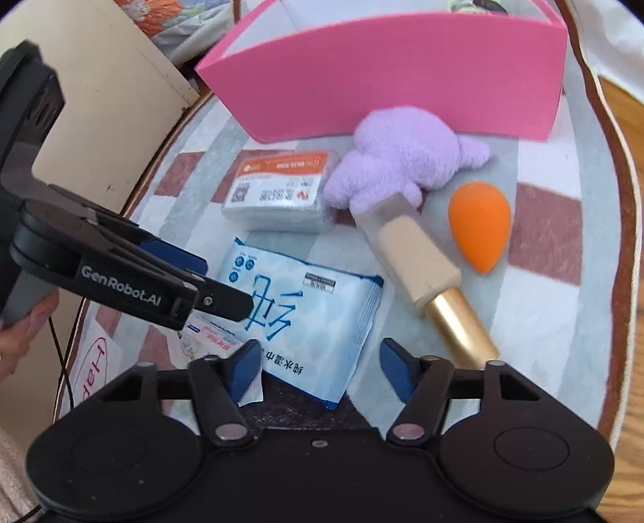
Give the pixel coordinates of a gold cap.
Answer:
(461,328)

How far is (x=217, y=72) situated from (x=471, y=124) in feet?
0.698

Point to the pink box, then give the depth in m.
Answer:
[403, 73], 0.169 m

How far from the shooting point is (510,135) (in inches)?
7.35

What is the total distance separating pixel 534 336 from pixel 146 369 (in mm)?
192

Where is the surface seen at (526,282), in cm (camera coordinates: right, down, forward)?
(13.0, 0.2, 15.5)

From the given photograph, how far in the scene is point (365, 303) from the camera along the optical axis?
181mm

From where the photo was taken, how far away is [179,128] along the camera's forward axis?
1.312ft

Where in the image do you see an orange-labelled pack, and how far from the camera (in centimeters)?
(282, 189), 20.8 centimeters

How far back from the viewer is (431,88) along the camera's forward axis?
174mm

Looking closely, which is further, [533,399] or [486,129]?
[486,129]

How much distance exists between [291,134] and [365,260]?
15.4 cm

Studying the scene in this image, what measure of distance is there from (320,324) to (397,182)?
10.0 centimetres

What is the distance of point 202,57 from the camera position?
17.84 inches

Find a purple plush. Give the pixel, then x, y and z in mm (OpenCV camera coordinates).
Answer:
[399,161], at (52, -75, 178)

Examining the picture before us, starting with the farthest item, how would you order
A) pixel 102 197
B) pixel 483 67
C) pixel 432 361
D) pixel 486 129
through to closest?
pixel 102 197 > pixel 486 129 > pixel 483 67 > pixel 432 361

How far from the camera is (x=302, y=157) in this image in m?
0.213

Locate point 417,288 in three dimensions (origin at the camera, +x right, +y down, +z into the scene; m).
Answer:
(0.051, 0.005, 0.149)

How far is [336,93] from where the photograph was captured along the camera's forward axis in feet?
0.669

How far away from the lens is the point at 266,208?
0.210m

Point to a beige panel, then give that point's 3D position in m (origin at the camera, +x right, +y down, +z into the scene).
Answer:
(105,105), at (-0.308, -0.249, 0.294)

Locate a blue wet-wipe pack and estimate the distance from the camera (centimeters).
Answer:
[306, 314], 18.6 centimeters

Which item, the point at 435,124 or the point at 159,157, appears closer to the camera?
the point at 435,124
